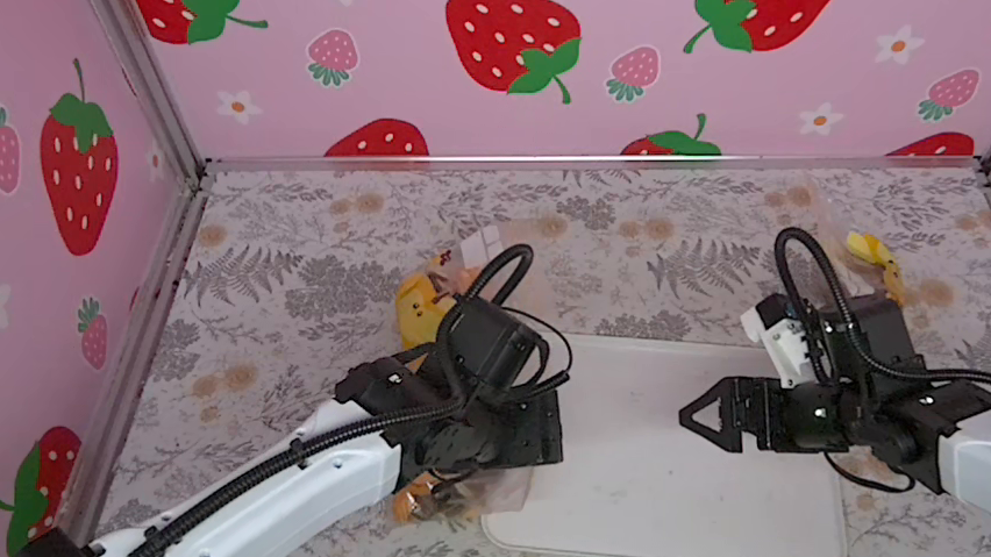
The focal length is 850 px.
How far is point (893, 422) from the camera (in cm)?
65.0
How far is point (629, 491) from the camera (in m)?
0.922
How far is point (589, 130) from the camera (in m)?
1.238
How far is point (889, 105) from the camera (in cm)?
120.6
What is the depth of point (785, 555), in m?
0.883
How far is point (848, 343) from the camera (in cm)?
68.7
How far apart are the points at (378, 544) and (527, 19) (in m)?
0.656
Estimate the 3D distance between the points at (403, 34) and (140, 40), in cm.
33.3
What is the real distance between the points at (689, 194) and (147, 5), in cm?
75.7
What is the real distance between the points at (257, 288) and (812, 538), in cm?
73.3
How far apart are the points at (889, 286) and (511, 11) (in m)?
0.582
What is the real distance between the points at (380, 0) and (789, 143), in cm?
62.3
